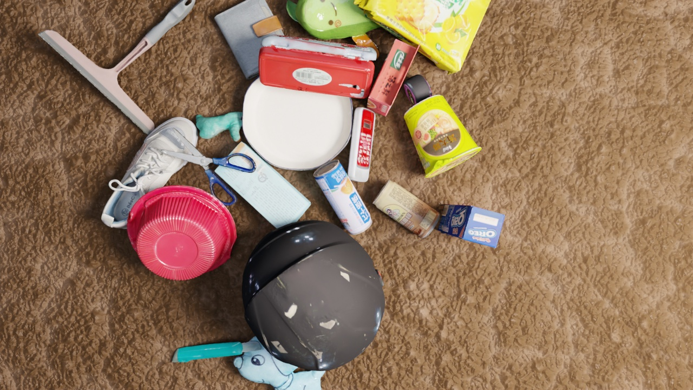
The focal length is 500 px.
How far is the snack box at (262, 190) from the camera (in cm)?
92.3
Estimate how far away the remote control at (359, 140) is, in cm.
92.1
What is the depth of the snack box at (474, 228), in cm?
84.3
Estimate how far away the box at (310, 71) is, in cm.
87.6
